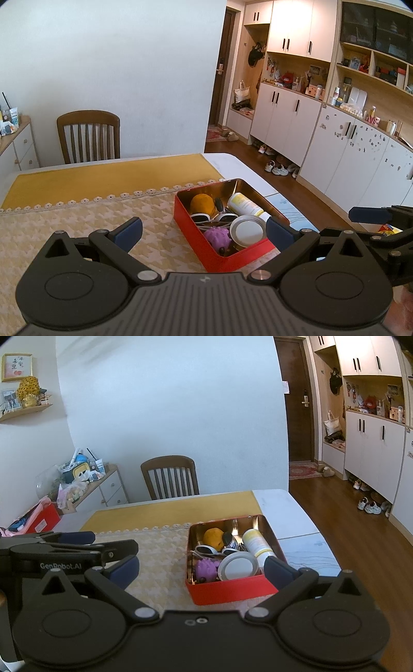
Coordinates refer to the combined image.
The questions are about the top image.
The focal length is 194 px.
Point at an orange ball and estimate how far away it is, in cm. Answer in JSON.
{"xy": [202, 203], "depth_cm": 38.7}
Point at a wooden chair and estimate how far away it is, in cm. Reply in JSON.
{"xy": [89, 136], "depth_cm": 103.9}
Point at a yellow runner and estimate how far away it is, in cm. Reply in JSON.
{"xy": [103, 175], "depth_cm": 49.3}
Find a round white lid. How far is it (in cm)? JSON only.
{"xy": [247, 229], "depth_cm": 34.8}
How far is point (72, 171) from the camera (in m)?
0.485
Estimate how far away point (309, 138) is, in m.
1.879
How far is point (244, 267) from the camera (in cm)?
32.3
